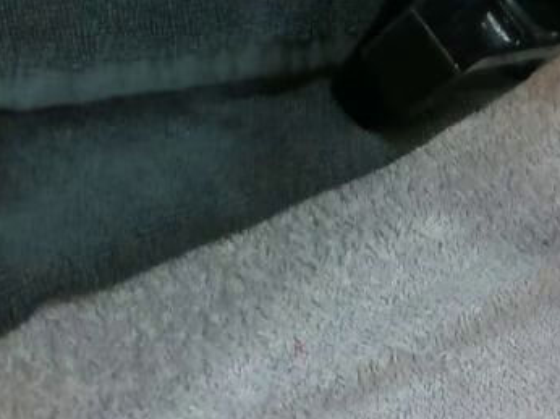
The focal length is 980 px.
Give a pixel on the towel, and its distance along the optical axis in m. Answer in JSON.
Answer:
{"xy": [31, 188], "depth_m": 0.297}

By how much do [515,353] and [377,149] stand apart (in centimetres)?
8.5

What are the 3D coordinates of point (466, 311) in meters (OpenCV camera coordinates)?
(0.064, 0.035, 0.333)

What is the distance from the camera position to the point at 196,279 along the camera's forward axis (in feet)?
1.00

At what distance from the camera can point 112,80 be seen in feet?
1.02

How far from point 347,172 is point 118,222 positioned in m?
0.08

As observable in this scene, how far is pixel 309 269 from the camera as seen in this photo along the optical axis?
31.7 cm

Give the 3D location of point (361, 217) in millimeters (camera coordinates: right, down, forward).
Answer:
(27, 3, 330)

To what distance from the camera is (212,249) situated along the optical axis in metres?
0.31

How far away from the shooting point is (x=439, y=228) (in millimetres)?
339

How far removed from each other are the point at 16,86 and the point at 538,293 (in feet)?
0.61

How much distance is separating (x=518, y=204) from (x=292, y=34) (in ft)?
0.33

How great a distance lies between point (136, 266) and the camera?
301 millimetres

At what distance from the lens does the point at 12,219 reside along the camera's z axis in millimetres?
290

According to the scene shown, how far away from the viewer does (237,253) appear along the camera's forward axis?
12.22 inches
